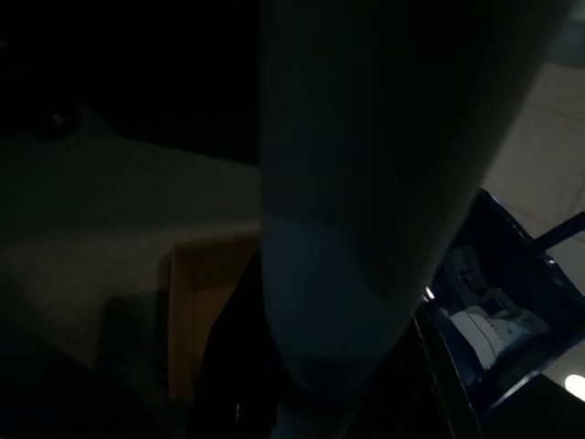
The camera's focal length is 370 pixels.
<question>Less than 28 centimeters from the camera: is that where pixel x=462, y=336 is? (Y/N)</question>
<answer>N.</answer>
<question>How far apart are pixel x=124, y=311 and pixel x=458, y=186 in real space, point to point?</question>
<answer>About 93.7 centimeters.</answer>
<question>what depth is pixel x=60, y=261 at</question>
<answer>About 92.8 centimeters.</answer>
